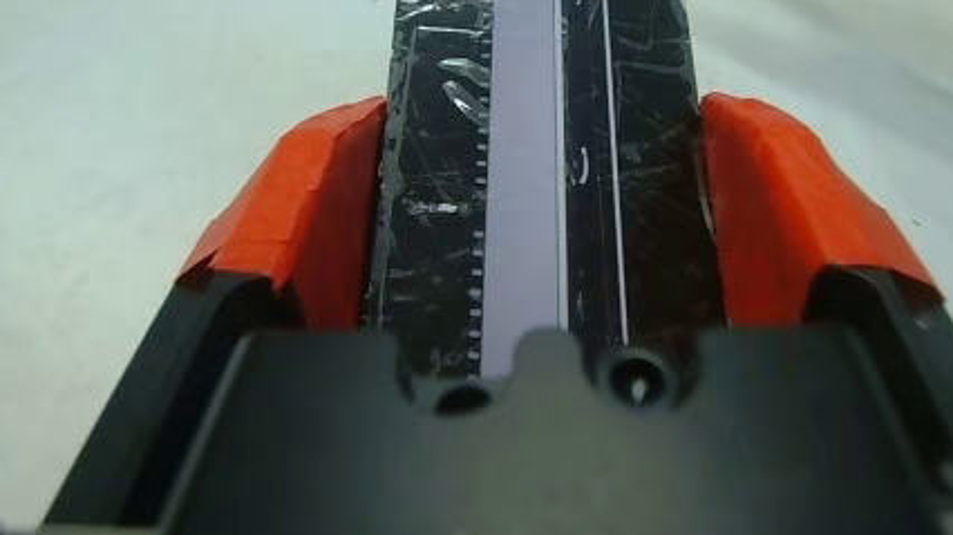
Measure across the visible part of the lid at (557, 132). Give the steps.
Real size ≈ 5.5 cm
Opposite edges: (385, 132), (699, 132)
Apparent size = 699 - 385 = 314 px
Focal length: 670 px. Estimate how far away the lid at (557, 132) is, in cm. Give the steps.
Distance = focal length × real size / apparent size = 670 × 5.5 / 314 = 11.7 cm
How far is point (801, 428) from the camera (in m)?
0.053
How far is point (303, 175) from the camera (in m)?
0.092
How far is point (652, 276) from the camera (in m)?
0.107
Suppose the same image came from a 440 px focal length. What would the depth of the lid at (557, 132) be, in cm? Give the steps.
Distance = focal length × real size / apparent size = 440 × 5.5 / 314 = 7.7 cm
